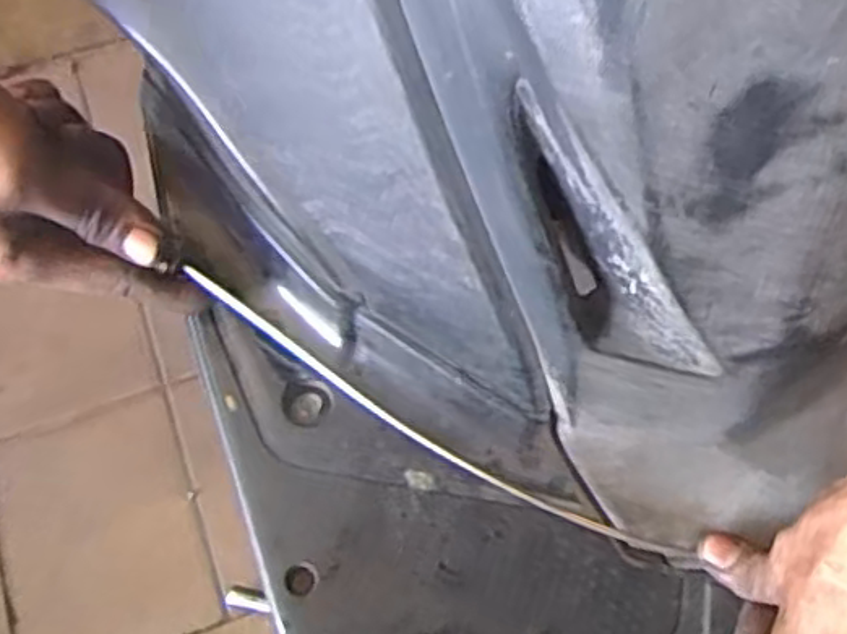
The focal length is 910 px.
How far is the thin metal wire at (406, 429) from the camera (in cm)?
38.0
